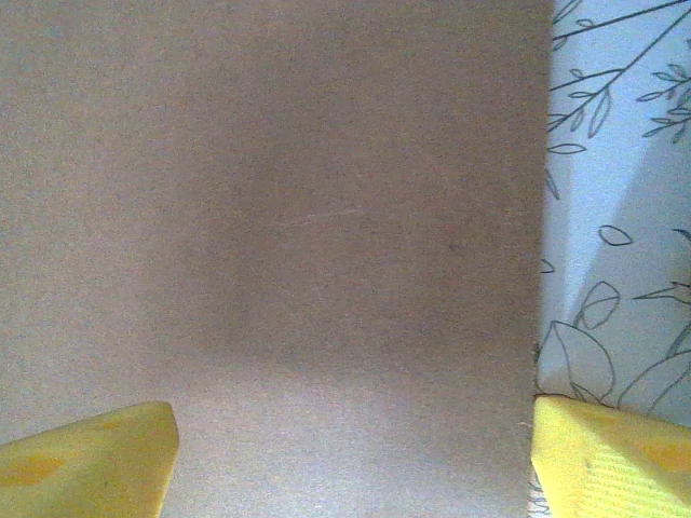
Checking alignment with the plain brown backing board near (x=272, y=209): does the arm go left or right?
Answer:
It's left for the plain brown backing board near (x=272, y=209).
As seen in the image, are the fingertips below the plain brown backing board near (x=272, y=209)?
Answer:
Yes.
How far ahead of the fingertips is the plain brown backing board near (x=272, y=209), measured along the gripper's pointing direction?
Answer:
3.7 centimetres ahead.
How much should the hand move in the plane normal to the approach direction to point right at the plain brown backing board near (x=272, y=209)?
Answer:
To line the gripper up with the plain brown backing board near (x=272, y=209) in its own frame, it should move 2.1 centimetres to the left and 3.6 centimetres up.
